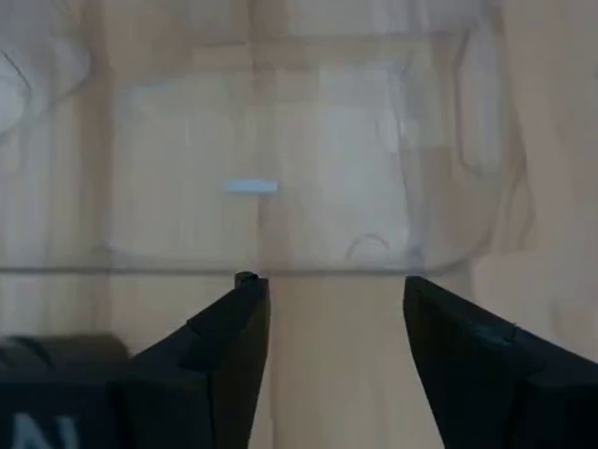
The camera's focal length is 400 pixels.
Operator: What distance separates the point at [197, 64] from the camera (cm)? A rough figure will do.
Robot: Roughly 31 cm from the viewpoint.
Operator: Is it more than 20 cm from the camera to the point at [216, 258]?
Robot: Yes
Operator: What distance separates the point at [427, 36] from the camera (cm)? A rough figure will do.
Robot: 29 cm from the camera.
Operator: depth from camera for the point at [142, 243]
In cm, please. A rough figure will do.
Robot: About 29 cm.
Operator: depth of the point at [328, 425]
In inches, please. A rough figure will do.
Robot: I'd estimate 10 in.
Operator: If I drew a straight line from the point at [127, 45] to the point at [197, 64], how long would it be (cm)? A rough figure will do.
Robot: I'd say 6 cm.
